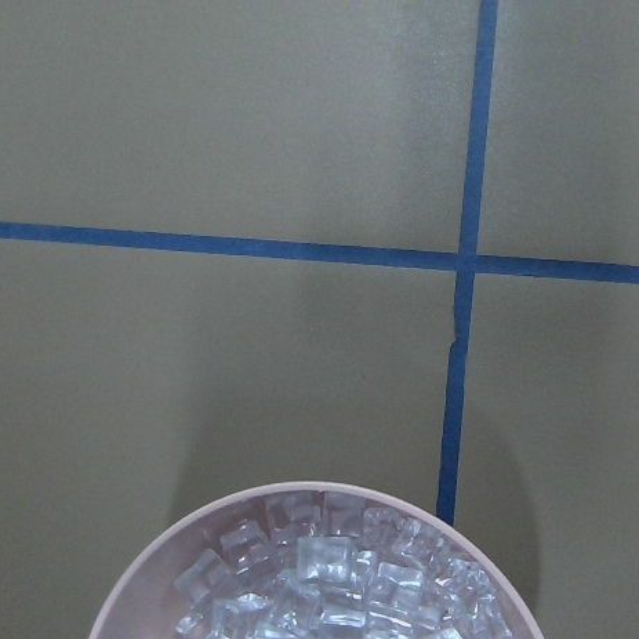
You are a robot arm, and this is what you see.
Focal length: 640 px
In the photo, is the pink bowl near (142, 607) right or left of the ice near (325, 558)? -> left
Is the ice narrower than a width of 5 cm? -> yep
